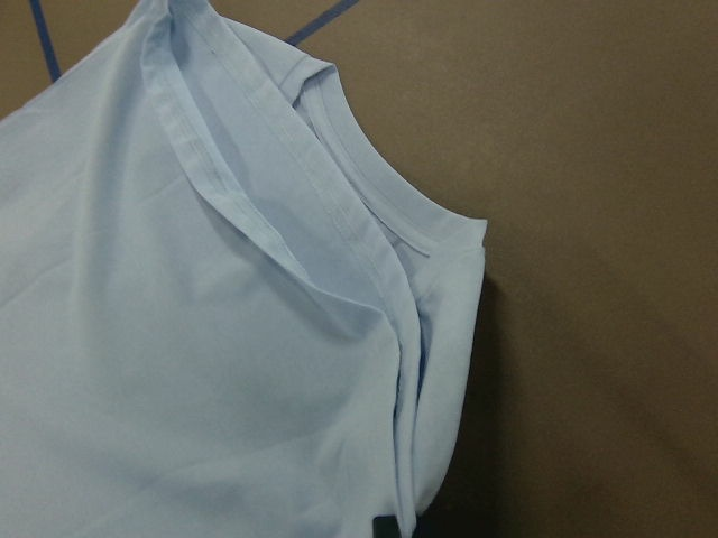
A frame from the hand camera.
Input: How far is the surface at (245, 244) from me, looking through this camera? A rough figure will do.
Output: 29 centimetres.
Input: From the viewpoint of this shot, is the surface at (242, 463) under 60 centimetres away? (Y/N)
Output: Y.
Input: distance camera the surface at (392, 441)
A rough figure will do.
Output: 21 centimetres.
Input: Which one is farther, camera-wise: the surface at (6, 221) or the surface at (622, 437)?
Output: The surface at (6, 221).
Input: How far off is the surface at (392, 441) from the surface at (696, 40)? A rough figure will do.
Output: 24 centimetres.
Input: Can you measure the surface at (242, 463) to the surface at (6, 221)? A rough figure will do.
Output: 26 centimetres.
